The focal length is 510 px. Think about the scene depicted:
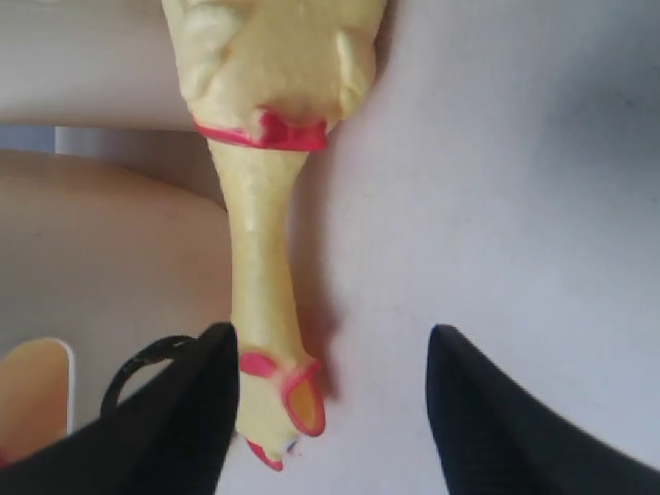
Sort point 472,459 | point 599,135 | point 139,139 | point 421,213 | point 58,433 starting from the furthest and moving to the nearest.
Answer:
point 139,139 → point 58,433 → point 421,213 → point 599,135 → point 472,459

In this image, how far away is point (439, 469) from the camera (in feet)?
0.612

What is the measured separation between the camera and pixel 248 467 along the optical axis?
26.4 cm

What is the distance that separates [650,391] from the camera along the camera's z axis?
0.461 feet

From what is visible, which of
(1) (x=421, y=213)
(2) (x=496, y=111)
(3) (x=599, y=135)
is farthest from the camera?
(1) (x=421, y=213)

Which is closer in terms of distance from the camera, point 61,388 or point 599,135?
point 599,135

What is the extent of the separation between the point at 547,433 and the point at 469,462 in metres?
0.019

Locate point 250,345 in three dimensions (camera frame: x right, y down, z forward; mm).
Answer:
(-31, 47, 198)

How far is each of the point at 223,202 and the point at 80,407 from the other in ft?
0.358

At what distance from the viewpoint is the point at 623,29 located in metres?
0.142

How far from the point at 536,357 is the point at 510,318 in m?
0.014

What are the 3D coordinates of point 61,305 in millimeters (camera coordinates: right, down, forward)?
(-93, 28, 178)

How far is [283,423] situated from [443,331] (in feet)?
0.381

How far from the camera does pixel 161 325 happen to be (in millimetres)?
211

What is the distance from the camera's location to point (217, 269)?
0.232 metres

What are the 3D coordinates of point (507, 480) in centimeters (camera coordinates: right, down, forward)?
(2.5, 3.5, 7.1)

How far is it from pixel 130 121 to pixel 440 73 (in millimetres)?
132

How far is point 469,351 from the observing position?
0.335 ft

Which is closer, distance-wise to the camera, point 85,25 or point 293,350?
point 85,25

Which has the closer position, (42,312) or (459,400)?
(459,400)

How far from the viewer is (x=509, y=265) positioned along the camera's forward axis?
0.544ft

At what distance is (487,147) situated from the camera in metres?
0.169
